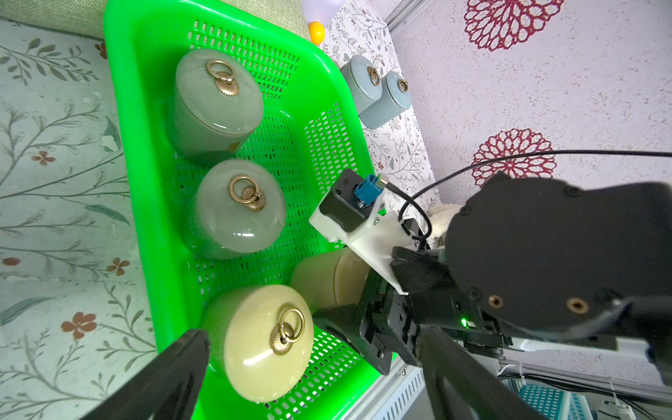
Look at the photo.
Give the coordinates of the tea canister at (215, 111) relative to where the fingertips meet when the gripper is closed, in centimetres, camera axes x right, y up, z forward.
[-8.7, 12.5, 10.0]
